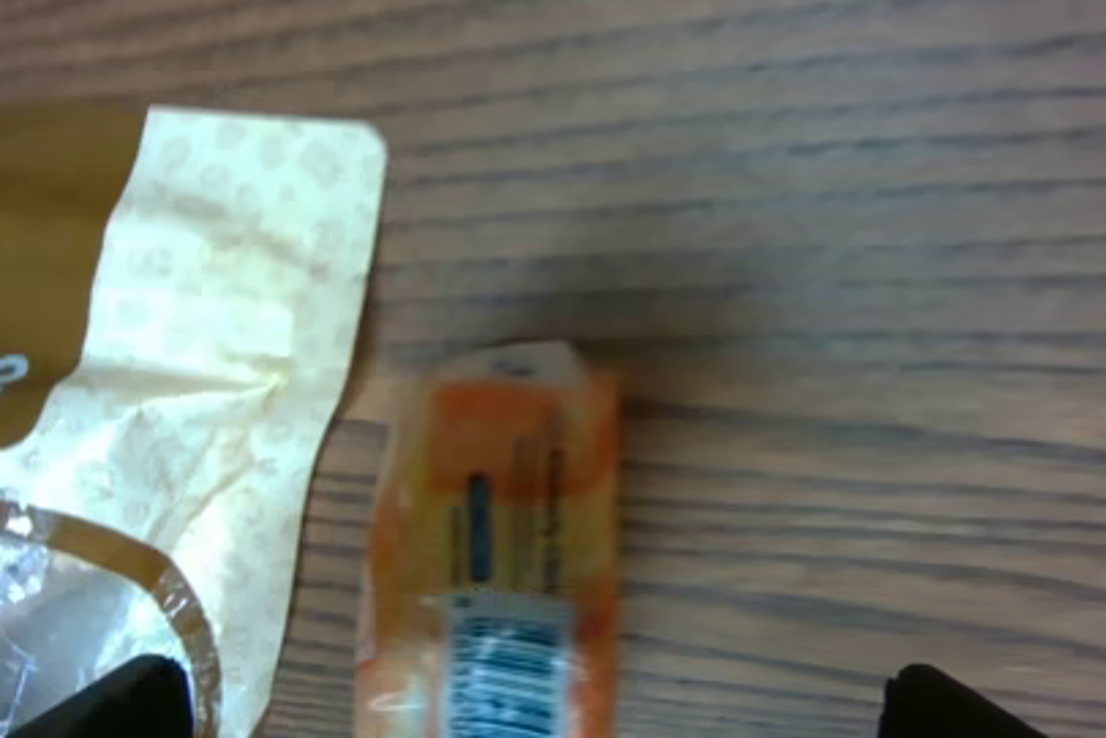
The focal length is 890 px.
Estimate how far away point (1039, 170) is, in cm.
13.8
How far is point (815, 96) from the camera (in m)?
0.143
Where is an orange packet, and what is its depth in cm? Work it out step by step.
Pixel: (486, 635)
Edges: (364, 607), (617, 613)
Apparent size = √((617 − 364)² + (613 − 607)²) = 253 px
Physical size ≈ 3.1 cm
Depth = focal length × physical size ÷ apparent size = 890 × 3.1 ÷ 253 = 10.9 cm
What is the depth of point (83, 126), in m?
0.158
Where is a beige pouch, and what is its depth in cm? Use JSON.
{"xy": [88, 265], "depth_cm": 14.6}
